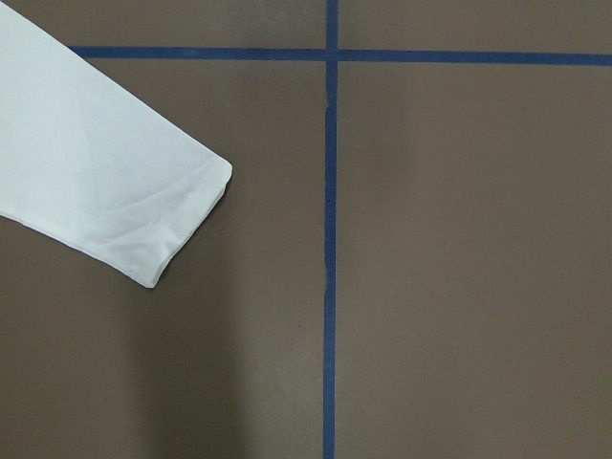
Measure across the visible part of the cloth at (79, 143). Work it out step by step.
Physical span ≈ 14.1 cm
Edge pixels: (23, 223), (120, 86)
Span in the image = √((120 − 23)² + (223 − 86)²) = 168 px
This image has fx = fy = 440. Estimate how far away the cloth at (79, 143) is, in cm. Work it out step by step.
Depth = focal length × physical span ÷ span in the image = 440 × 14.1 ÷ 168 = 36.9 cm
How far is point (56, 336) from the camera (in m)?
0.373
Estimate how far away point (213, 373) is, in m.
0.378
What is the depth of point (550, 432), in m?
0.389
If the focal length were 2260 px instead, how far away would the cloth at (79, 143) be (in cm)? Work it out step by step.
Depth = focal length × physical span ÷ span in the image = 2260 × 14.1 ÷ 168 = 189.7 cm
